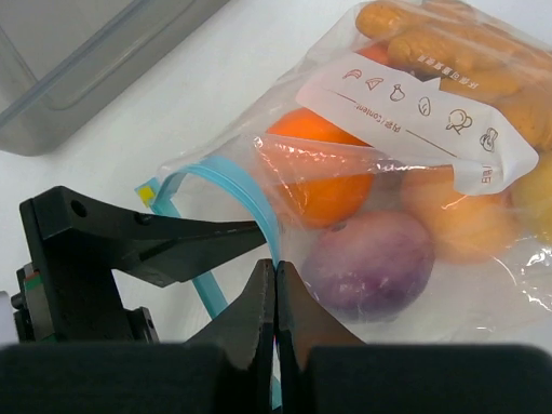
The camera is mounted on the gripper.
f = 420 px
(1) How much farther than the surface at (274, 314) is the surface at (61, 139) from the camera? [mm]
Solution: 278 mm, approximately.
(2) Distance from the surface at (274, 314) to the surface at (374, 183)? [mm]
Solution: Straight line: 140 mm.
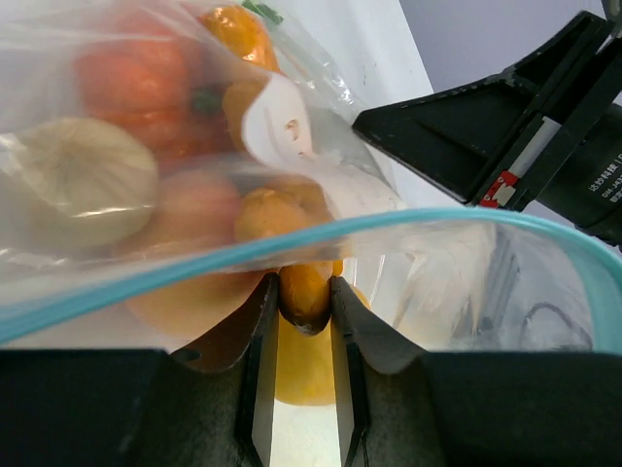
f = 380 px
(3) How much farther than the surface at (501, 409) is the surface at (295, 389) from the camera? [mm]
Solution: 104 mm, approximately.
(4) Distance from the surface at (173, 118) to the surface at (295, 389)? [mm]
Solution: Straight line: 141 mm.
